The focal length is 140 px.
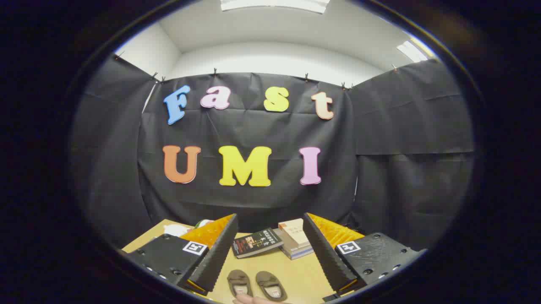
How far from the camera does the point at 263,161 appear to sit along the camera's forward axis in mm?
930

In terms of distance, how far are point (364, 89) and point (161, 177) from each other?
1869 millimetres

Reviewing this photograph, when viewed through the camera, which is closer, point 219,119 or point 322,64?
point 219,119

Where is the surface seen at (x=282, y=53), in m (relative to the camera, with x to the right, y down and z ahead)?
(0.092, -1.319, 1.121)

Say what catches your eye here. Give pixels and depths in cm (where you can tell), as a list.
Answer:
- light wooden table (295, 274)
- dark-covered book (257, 242): 54.9 cm

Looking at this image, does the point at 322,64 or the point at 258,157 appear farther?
the point at 322,64

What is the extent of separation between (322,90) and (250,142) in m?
0.850

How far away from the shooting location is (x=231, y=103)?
0.949 meters

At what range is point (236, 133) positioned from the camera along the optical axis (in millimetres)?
922

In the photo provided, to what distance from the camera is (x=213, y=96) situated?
93.1 cm

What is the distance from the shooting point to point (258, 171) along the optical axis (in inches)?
36.05

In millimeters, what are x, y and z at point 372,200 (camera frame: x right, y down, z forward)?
(715, 387, 736)

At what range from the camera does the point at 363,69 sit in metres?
1.158

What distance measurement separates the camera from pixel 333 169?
3.213 feet

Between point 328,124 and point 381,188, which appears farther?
point 328,124

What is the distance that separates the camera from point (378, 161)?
0.756 metres

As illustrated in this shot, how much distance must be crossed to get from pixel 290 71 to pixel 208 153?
1.133 metres

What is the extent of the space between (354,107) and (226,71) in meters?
1.244
